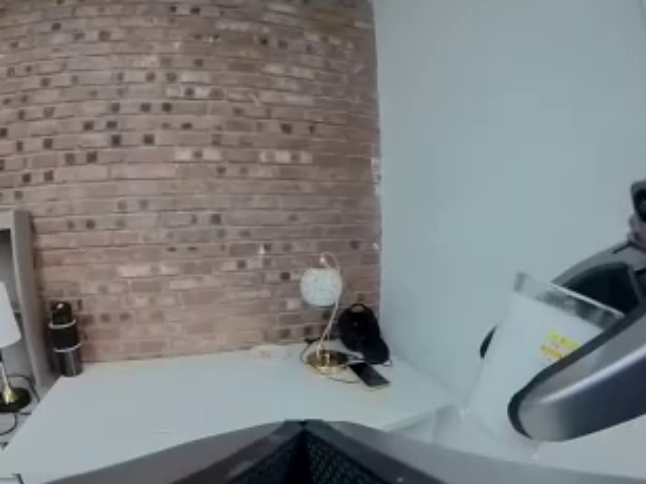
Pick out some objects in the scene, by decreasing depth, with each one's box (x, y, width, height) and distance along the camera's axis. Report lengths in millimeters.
black bag: [336, 304, 54, 61]; 1177 mm
white table lamp: [300, 254, 48, 119]; 940 mm
black bottle: [48, 302, 34, 75]; 889 mm
paper towel roll: [466, 274, 153, 183]; 115 mm

